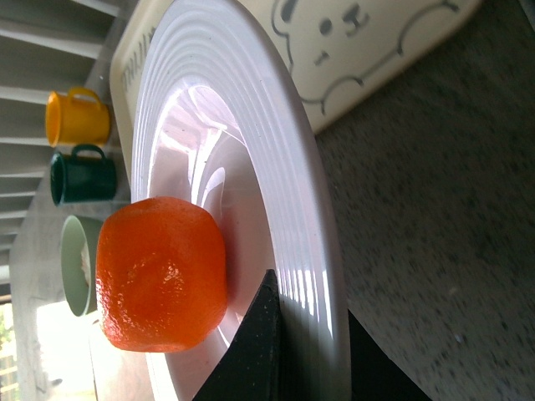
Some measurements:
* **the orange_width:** 2 in
